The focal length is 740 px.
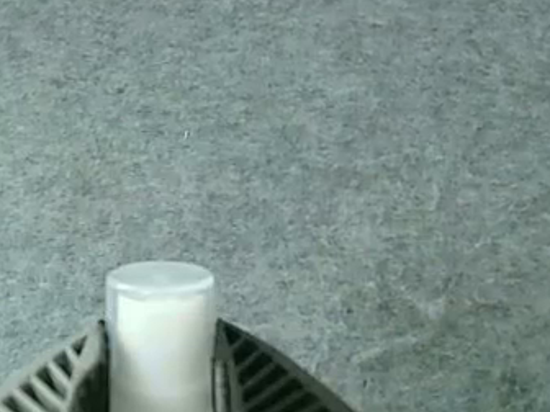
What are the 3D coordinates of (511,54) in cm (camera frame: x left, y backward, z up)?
(-13.0, -43.4, 8.4)

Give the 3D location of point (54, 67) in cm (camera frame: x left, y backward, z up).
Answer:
(12.2, -40.5, 7.7)

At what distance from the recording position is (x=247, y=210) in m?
0.367

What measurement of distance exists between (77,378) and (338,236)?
0.264 m

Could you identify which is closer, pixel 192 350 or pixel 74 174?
pixel 192 350

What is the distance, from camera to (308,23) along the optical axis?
0.435 meters

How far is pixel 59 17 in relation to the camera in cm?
42.4

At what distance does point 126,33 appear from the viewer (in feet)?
1.389

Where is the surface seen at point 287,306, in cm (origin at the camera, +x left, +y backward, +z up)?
(-0.6, -34.4, -4.6)

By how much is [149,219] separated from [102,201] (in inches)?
1.02

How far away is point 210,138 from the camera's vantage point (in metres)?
0.388

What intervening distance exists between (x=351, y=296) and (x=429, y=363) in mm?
44

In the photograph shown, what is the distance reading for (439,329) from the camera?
1.136ft

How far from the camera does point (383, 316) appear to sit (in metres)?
0.347

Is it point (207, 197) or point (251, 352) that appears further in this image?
point (207, 197)

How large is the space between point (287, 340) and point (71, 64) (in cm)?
19.6

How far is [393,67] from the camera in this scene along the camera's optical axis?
423 millimetres

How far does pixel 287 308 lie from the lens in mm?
344

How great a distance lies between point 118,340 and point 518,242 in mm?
287

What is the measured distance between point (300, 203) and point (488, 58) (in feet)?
0.478
